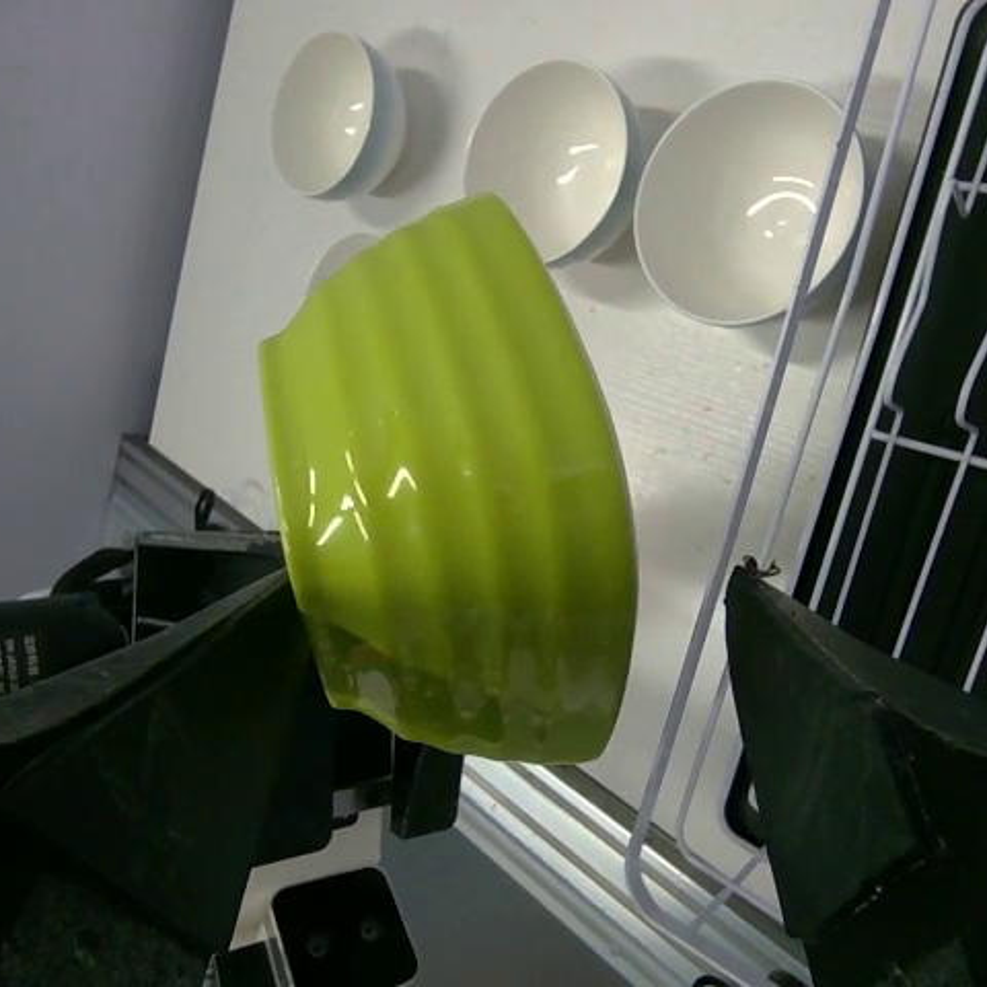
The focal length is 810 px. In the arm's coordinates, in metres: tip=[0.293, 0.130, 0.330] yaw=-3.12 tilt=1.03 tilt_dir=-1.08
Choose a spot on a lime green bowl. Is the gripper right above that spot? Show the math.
Lime green bowl: pixel (451, 484)
Spot straight below the gripper: (895, 531)
Gap right in the picture ≈ 0.015 m (as if seen from straight overhead; perspective puts the point's pixel left of the landing spot)
Gap up in the picture ≈ 0.019 m
Picture right, in the arm's axes = (cos(yaw), sin(yaw)) = (cos(-3.12), sin(-3.12)) = (-1.000, -0.022)
Picture up, in the arm's axes = (-sin(yaw), cos(yaw)) = (0.022, -1.000)
Move = gap right · picture right + gap up · picture up = 0.015 · (-1.000, -0.022) + 0.019 · (0.022, -1.000) = (-0.015, -0.019) m
New position = tip + move = (0.293, 0.130) + (-0.015, -0.019) = (0.278, 0.111) m
Distance to move = √((-0.015)² + (-0.019)²) = 0.024 m
Lined up (within 0.02 m)? 0.024 ≥ 0.02, so no
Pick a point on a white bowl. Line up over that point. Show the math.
White bowl: pixel (728, 194)
Spot straight below the gripper: (895, 531)
Gap right in the picture ≈ -0.089 m
Gap up in the picture ≈ 0.177 m
Picture right, in the arm's axes = (cos(yaw), sin(yaw)) = (cos(-3.12), sin(-3.12)) = (-1.000, -0.022)
Picture up, in the arm's axes = (-sin(yaw), cos(yaw)) = (0.022, -1.000)
Move = gap right · picture right + gap up · picture up = -0.089 · (-1.000, -0.022) + 0.177 · (0.022, -1.000) = (0.093, -0.175) m
New position = tip + move = (0.293, 0.130) + (0.093, -0.175) = (0.386, -0.045) m
Distance to move = √(0.093² + (-0.175)²) = 0.198 m
Lined up before moving (within 0.02 m)? 0.198 ≥ 0.02, so no
